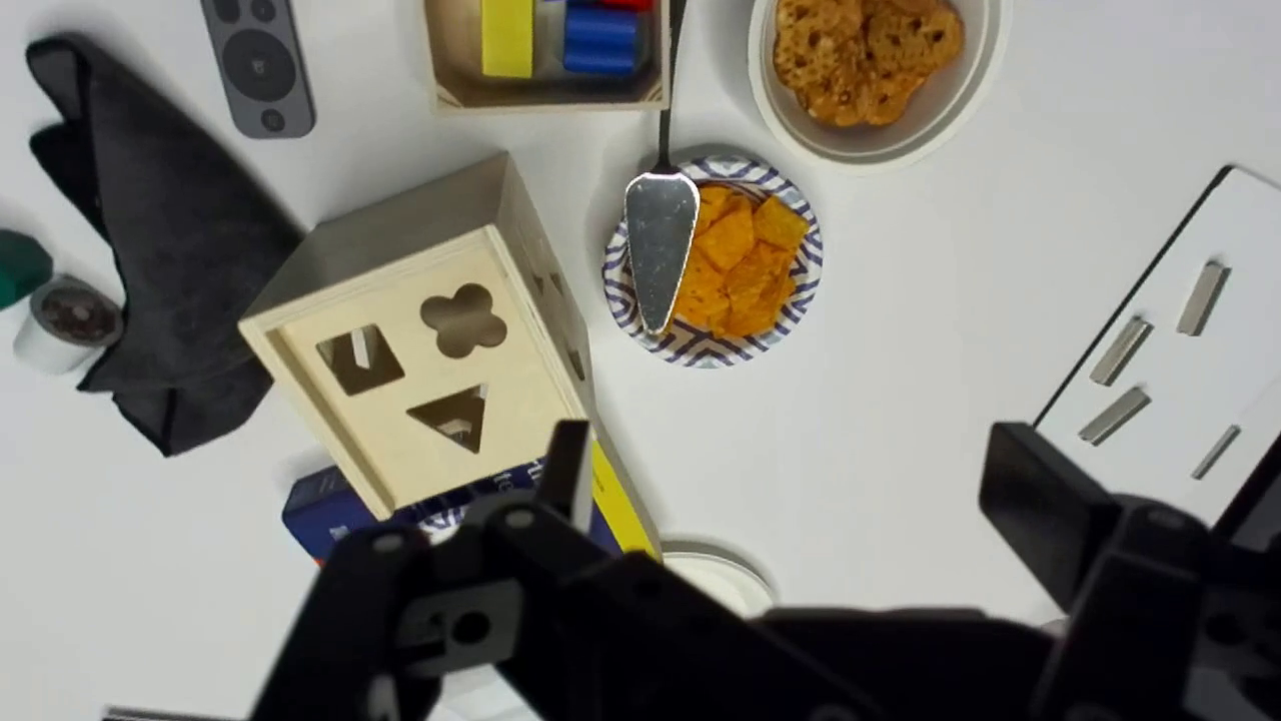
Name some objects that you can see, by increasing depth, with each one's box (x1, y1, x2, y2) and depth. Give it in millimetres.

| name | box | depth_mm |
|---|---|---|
| wooden shape sorter box | [240, 155, 591, 519] | 393 |
| wooden shape sorter box | [421, 0, 673, 115] | 423 |
| gray remote control | [201, 0, 315, 138] | 428 |
| brown cookie | [867, 1, 964, 76] | 433 |
| black cloth | [27, 35, 301, 456] | 449 |
| white bowl | [748, 0, 1014, 174] | 451 |
| brown cookie | [798, 63, 874, 127] | 454 |
| brown cookie | [866, 74, 926, 126] | 460 |
| orange cracker | [695, 185, 734, 235] | 485 |
| orange cracker | [754, 196, 809, 254] | 489 |
| orange cracker | [694, 195, 756, 272] | 498 |
| orange cracker | [726, 243, 791, 308] | 515 |
| orange cracker | [725, 274, 796, 336] | 523 |
| patterned paper bowl | [602, 156, 823, 369] | 531 |
| orange cracker | [674, 249, 730, 328] | 531 |

